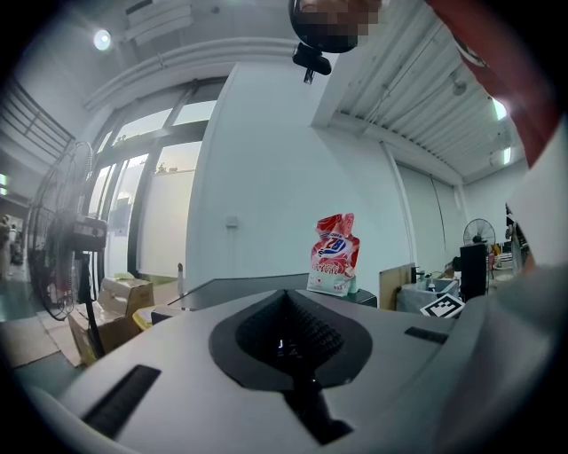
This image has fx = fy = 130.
Operator: Depth check: which is nearer the camera, point (356, 133) or point (361, 194)?
Robot: point (361, 194)
Operator: Depth check: which is nearer the camera, point (209, 111) or point (393, 274)?
Robot: point (393, 274)
Operator: Depth check: which is nearer the camera, point (287, 257) or point (405, 200)?
Robot: point (287, 257)
Operator: What's the depth to point (217, 140)?
Robot: approx. 1.19 meters
Operator: How far is point (393, 274) to point (361, 194)?
Robot: approx. 1.00 meters
Operator: Any idea how far point (405, 200) is from point (287, 257)?
Robot: approx. 1.80 meters
